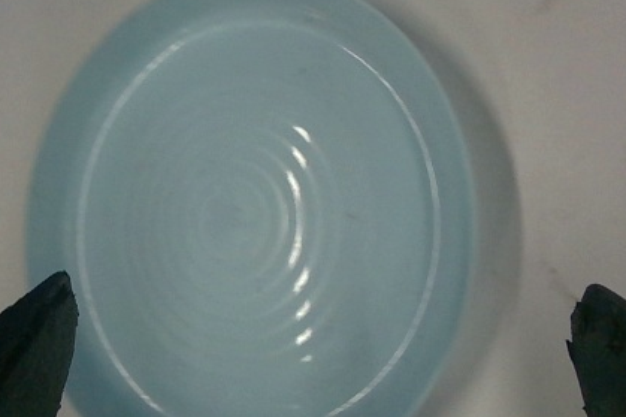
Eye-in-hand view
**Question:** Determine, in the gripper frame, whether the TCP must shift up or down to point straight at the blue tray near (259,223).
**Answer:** down

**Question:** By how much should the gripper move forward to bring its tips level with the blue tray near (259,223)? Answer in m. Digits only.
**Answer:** 0.105

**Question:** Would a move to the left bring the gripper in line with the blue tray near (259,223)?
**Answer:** Yes

